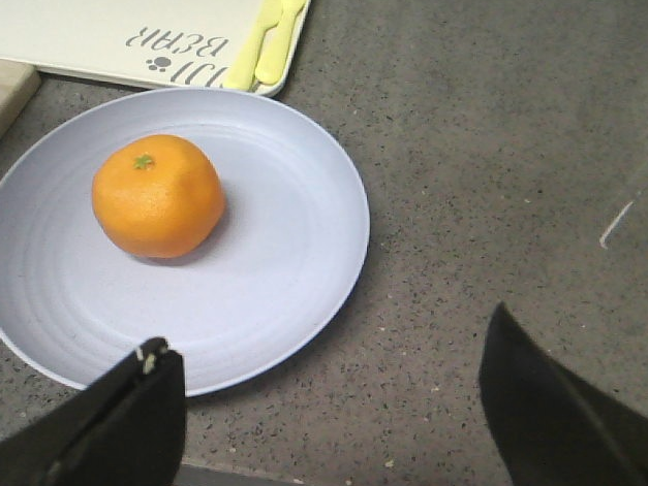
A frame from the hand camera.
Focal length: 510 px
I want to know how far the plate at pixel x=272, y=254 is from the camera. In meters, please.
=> 0.325
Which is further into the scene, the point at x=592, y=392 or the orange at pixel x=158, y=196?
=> orange at pixel x=158, y=196
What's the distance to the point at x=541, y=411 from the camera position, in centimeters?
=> 8.8
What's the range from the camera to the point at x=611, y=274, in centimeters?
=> 33.5
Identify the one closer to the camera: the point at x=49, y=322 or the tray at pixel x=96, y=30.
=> point at x=49, y=322
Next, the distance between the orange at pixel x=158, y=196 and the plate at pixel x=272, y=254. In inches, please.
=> 3.2
